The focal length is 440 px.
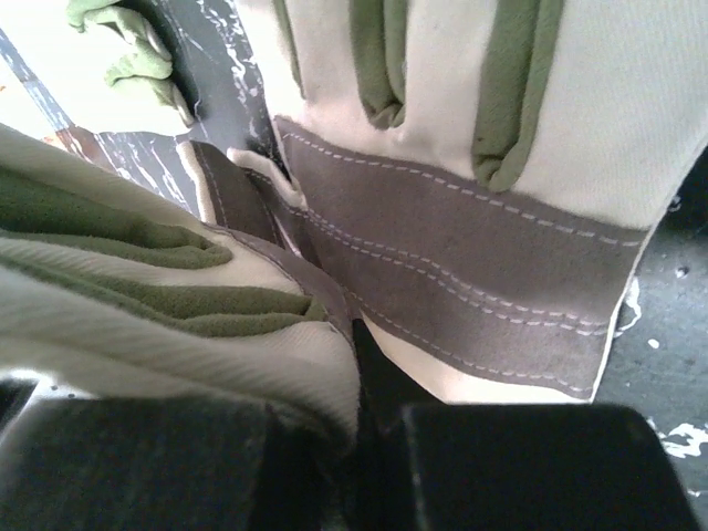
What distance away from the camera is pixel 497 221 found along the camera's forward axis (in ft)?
0.370

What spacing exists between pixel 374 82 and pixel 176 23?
12.1 centimetres

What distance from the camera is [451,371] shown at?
0.535ft

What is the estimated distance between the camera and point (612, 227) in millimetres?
94

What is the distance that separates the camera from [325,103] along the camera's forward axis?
0.134 meters

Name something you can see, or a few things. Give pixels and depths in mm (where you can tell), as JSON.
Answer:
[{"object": "bunched glove", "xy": [166, 277]}, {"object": "flat grey-banded glove", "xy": [465, 254], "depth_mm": 126}]

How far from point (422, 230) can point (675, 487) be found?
106 mm

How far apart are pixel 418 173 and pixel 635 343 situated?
0.077 metres

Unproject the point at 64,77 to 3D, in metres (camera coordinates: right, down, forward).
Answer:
(-0.215, -0.143, 0.318)

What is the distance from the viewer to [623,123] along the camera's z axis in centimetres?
8.3

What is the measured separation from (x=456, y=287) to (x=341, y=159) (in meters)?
0.055

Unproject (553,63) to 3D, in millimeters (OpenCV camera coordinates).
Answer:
(39, -41, 84)

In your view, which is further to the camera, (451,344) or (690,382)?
(451,344)

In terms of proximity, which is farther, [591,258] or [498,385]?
[498,385]

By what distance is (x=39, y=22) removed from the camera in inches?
10.54

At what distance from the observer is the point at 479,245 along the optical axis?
121mm

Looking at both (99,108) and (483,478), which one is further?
(99,108)

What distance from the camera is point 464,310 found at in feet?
0.455
